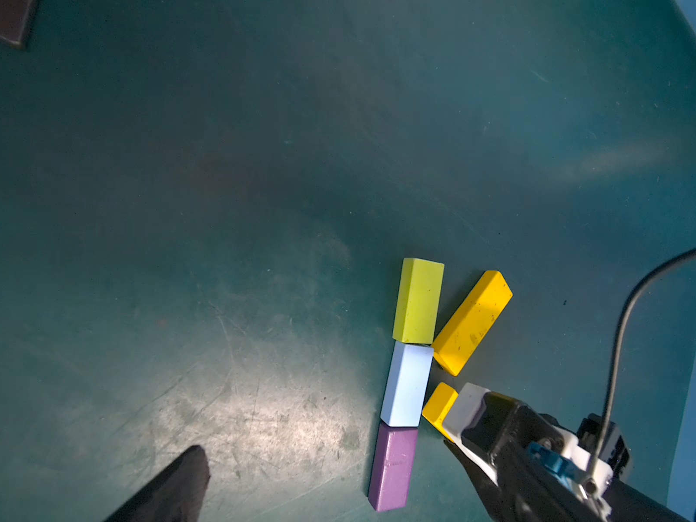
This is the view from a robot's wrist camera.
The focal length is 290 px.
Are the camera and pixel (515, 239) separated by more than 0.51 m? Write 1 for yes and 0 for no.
0

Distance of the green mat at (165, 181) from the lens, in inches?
I'd say 6.3 in.

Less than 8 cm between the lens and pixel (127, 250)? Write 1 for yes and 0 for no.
0

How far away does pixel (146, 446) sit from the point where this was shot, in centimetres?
16.3 cm from the camera.

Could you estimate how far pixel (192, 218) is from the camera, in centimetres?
It's roughly 16.6 cm from the lens.

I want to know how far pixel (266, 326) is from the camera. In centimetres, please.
Around 18.6 cm.

